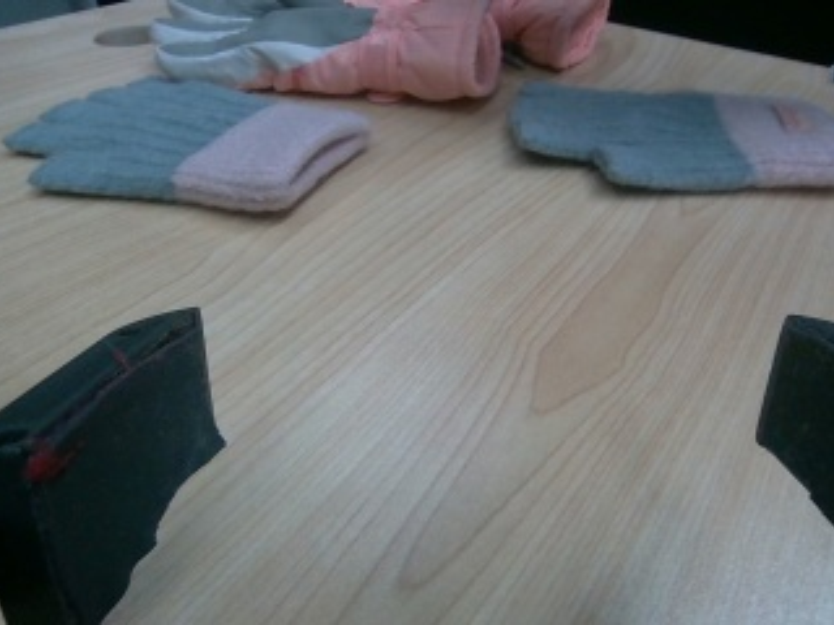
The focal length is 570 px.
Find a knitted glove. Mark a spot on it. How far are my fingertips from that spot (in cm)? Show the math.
Where the fingertips would meet: pixel (481, 350), depth ≈ 11.4 cm
Knitted glove: pixel (418, 48), depth ≈ 28.4 cm
Ahead = object depth - fingertip depth = 28.4 - 11.4 = 17.0 cm
Right of the fingertips ≈ -1.7 cm
Down from the fingertips ≈ -14.1 cm
Straight-line distance = √(ahead² + right² + down²) = √(17.0² + (-1.7)² + (-14.1)²) = 22.2 cm
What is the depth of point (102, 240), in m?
0.213
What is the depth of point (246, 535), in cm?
12.9
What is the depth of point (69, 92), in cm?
32.0
